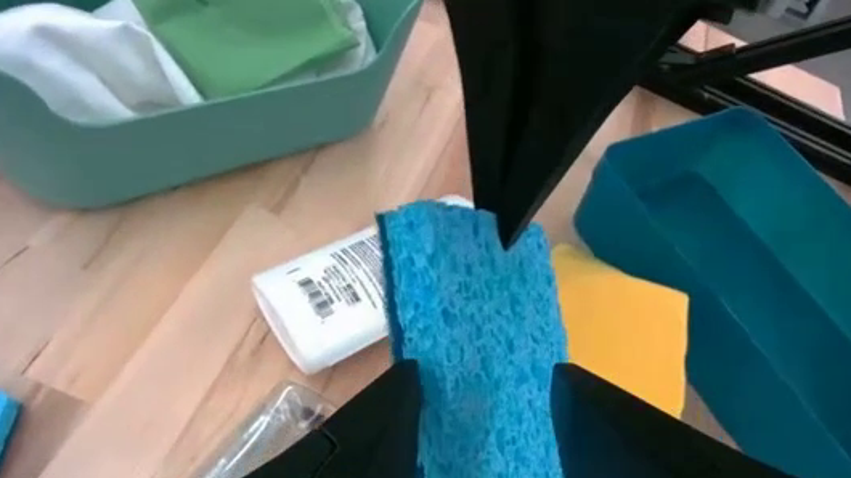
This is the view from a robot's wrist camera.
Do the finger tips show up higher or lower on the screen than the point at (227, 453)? higher
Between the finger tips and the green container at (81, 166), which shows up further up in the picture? the green container at (81, 166)
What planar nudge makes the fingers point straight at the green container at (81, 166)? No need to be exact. left 199 mm, up 26 mm
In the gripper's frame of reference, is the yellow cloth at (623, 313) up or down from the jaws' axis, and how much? down 64 mm
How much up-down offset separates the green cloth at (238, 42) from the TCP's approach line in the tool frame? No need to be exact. up 92 mm
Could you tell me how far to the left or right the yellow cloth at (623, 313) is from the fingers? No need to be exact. right 99 mm
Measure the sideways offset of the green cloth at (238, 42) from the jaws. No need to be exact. left 134 mm
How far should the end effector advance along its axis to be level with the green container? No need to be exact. ~177 mm
